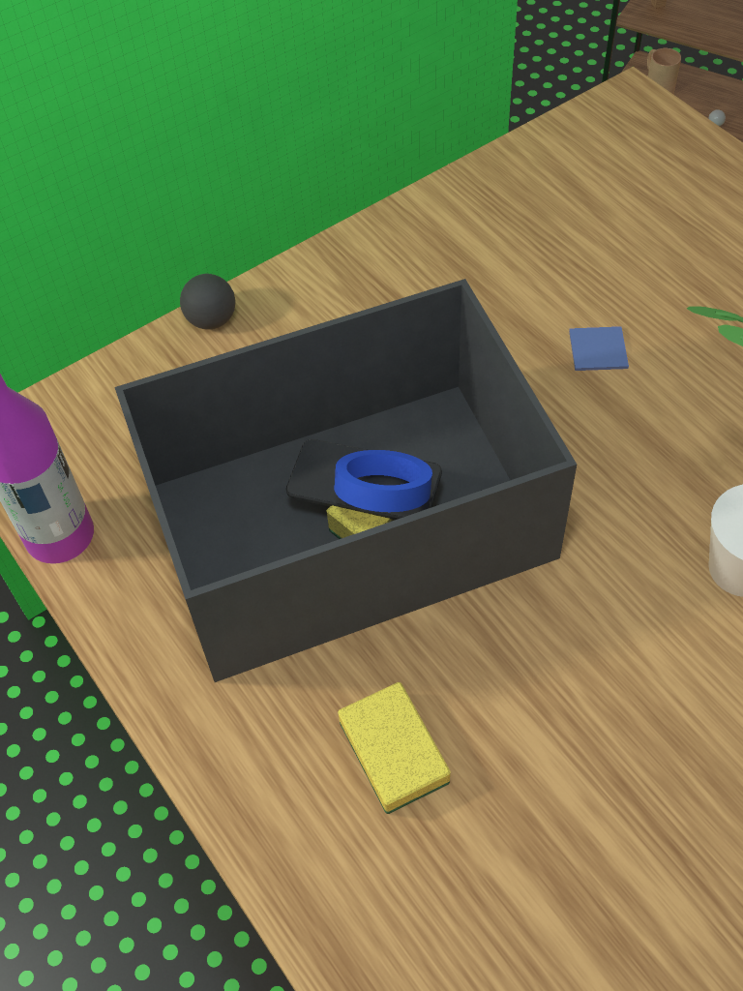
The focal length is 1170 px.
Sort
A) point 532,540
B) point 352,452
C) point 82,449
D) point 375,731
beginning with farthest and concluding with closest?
1. point 82,449
2. point 352,452
3. point 532,540
4. point 375,731

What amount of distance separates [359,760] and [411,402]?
438mm

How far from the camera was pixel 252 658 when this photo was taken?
1154mm

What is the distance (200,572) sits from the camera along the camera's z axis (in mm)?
1233

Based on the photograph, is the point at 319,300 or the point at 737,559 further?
the point at 319,300

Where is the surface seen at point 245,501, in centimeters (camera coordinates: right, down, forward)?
(-13.9, 0.7, 128.2)

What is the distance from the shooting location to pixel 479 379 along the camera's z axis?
127.3cm

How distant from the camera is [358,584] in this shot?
3.657ft

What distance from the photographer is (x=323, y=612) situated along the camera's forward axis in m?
1.133

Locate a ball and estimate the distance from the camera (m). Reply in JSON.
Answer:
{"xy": [207, 301], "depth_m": 1.379}

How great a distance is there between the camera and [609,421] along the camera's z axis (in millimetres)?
1328

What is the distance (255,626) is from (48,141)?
30.04 inches

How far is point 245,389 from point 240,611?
26.7 cm

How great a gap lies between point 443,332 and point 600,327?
235mm

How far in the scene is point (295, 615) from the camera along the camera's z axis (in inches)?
44.03

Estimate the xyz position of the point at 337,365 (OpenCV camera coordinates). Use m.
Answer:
(-0.037, -0.139, 1.251)

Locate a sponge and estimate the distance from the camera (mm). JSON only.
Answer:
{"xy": [394, 747], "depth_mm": 1089}

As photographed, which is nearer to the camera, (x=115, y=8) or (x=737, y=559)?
(x=737, y=559)

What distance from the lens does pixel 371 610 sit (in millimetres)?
1166
